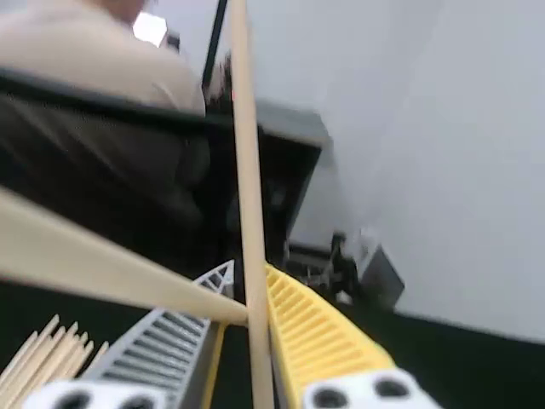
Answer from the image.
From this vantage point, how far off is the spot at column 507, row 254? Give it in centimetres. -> approx. 100.3 centimetres
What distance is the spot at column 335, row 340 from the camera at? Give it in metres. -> approx. 0.090 metres
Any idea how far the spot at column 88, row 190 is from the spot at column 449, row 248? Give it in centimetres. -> approx. 106.8 centimetres
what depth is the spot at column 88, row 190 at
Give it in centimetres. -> approx. 59.7 centimetres
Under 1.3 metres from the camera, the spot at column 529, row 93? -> yes
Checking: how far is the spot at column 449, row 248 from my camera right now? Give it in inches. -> approx. 48.1 inches
